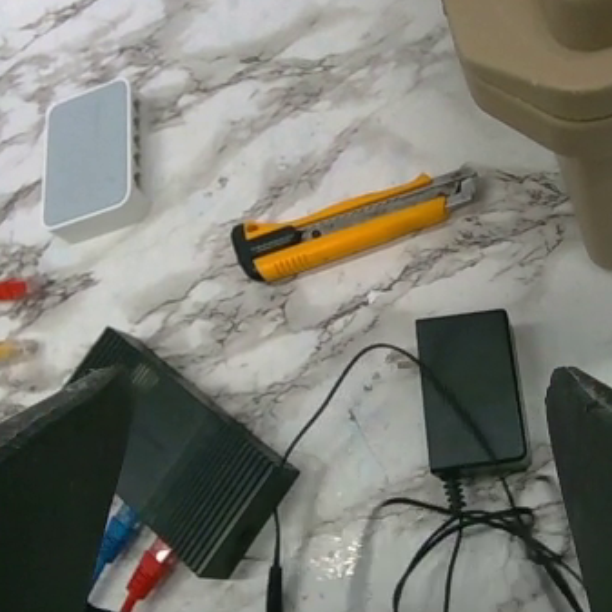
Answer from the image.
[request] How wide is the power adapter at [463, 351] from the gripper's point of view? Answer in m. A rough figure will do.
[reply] About 0.04 metres across.
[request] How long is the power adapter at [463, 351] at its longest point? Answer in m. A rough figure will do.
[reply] That's around 0.07 metres.
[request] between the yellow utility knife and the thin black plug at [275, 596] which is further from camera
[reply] The yellow utility knife is farther.
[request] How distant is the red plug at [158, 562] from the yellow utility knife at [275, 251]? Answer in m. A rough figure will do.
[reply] Approximately 0.17 metres.
